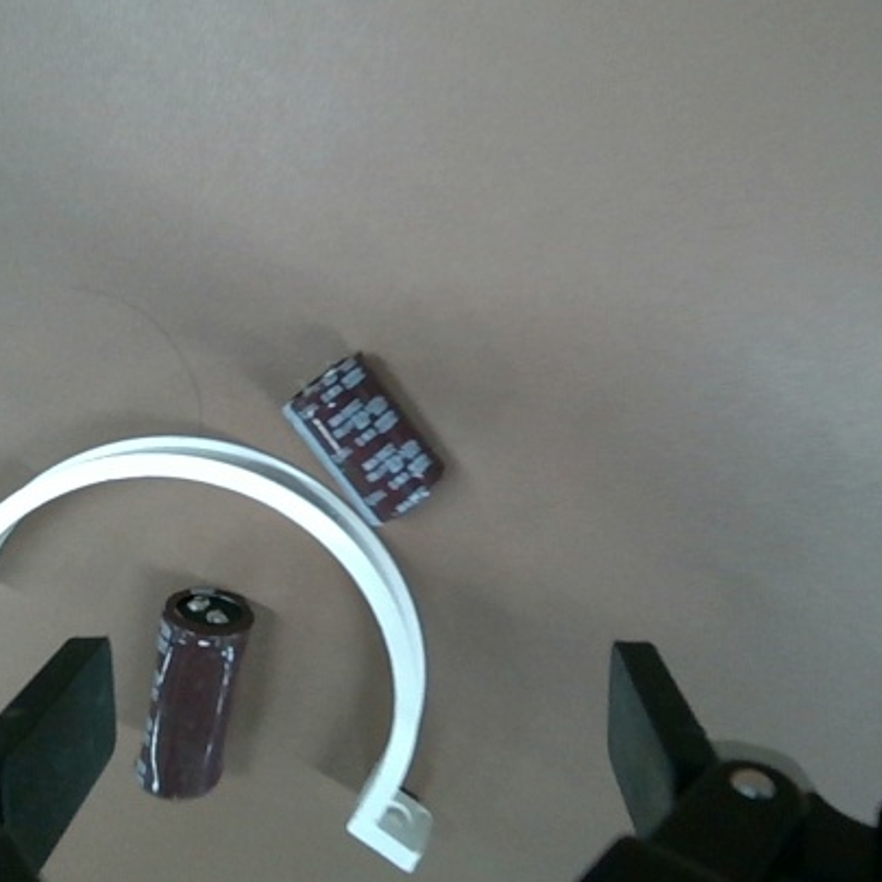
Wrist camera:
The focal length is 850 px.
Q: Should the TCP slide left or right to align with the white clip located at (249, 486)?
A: left
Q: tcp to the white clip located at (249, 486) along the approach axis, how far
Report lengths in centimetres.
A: 9.3
